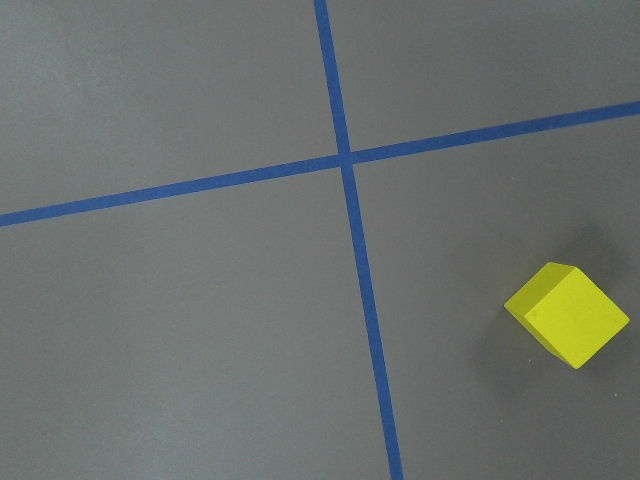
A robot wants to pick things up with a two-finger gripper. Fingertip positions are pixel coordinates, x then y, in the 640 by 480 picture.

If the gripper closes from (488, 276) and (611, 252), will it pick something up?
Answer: No

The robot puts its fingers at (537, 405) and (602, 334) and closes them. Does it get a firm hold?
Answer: No

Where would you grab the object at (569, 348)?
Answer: [[522, 343], [594, 277]]

